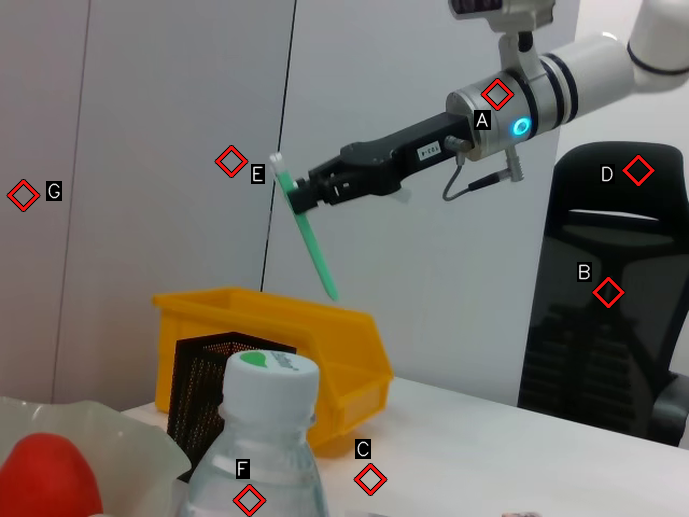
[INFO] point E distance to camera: 87.0 cm.
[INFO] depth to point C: 56.6 cm.
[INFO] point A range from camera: 50.3 cm.
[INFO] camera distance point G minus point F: 36.8 cm.
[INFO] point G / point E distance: 33.1 cm.
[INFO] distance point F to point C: 37.8 cm.
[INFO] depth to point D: 168.5 cm.
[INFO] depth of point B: 171.9 cm.
